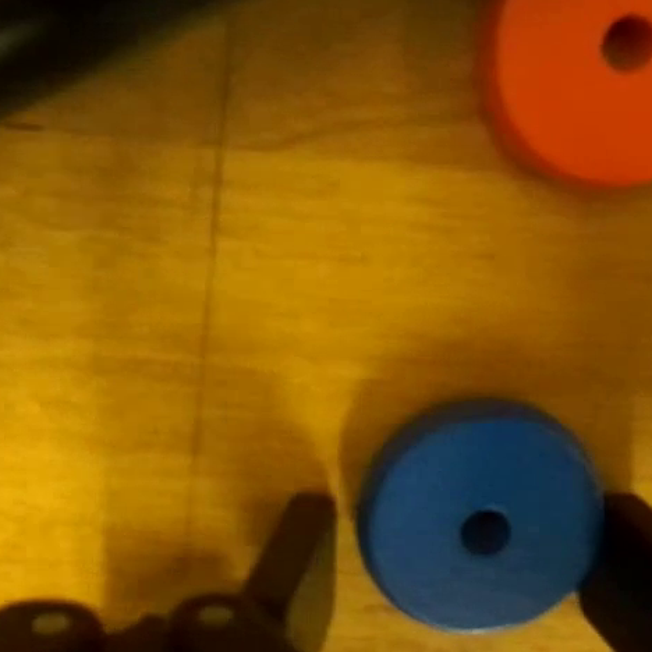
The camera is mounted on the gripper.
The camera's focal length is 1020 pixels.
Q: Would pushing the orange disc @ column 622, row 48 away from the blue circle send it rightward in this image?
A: yes
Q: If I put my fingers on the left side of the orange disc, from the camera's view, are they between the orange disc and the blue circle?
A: yes
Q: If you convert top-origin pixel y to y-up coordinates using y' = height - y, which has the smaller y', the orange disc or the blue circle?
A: the blue circle
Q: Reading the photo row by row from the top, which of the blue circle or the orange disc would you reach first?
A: the orange disc
